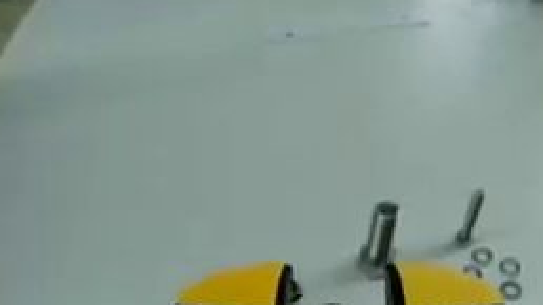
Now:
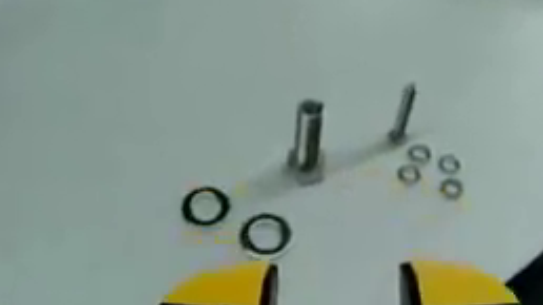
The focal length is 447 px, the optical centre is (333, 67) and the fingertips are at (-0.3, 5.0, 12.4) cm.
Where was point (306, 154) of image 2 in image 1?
[377, 251]
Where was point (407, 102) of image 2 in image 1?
[475, 206]
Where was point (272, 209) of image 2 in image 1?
[341, 299]
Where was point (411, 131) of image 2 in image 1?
[477, 234]
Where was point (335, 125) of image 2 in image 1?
[407, 225]
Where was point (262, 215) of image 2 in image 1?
out of view
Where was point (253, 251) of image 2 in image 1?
out of view
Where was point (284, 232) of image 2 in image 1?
out of view
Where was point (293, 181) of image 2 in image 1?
[363, 275]
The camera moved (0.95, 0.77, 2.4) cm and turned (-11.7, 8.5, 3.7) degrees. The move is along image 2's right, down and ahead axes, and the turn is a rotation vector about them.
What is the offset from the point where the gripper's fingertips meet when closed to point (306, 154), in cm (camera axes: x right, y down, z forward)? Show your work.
In image 1: (377, 251)
Lens distortion: too large to triangulate
Depth ≈ 31.4 cm
Right of the camera = (x - centre x) * depth / focal length = (306 - 333) * 31.4 / 447 = -1.9 cm
Down from the camera = (y - centre y) * depth / focal length = (154 - 67) * 31.4 / 447 = 6.1 cm
Offset = (right, down, depth) - fingertips = (-1.9, 6.1, 31.4) - (-0.3, 5.0, 12.4) = (-1.6, 1.1, 19.0) cm
Between the fingers? no
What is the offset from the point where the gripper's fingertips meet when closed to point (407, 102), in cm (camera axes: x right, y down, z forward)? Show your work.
In image 1: (475, 206)
Lens distortion: too large to triangulate
Depth ≈ 33.8 cm
Right of the camera = (x - centre x) * depth / focal length = (407 - 333) * 33.8 / 447 = 5.6 cm
Down from the camera = (y - centre y) * depth / focal length = (102 - 67) * 33.8 / 447 = 2.6 cm
Offset = (right, down, depth) - fingertips = (5.6, 2.6, 33.8) - (-0.3, 5.0, 12.4) = (5.9, -2.4, 21.4) cm
Between the fingers? no
